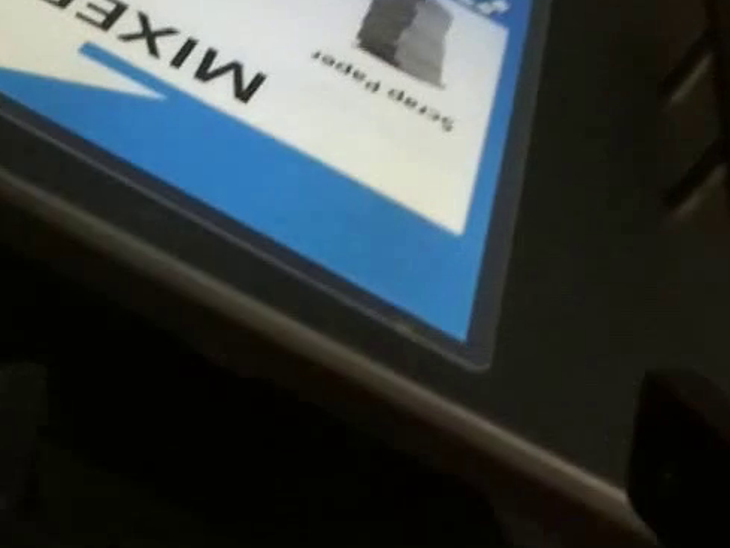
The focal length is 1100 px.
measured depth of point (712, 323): 12.7 inches.
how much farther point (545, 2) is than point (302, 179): 6.1 inches.
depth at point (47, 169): 9.5 inches.
